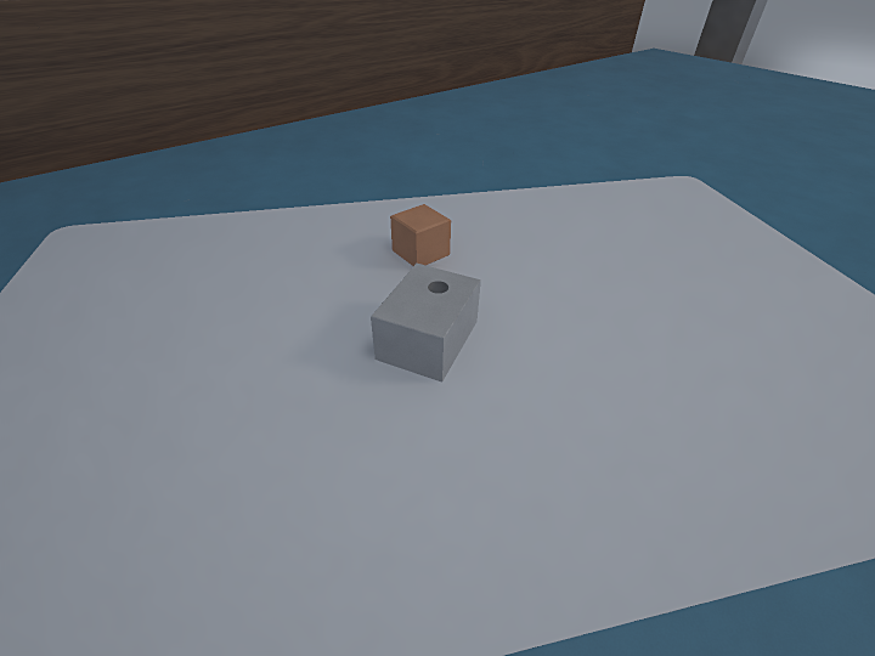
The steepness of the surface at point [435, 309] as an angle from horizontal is 0°.
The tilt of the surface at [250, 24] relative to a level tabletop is 90°.
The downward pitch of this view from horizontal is 42°.
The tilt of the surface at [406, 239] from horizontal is 90°.
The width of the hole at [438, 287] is 0.013 m.
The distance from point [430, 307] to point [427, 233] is 0.096 m.
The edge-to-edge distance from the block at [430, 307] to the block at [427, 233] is 0.043 m.
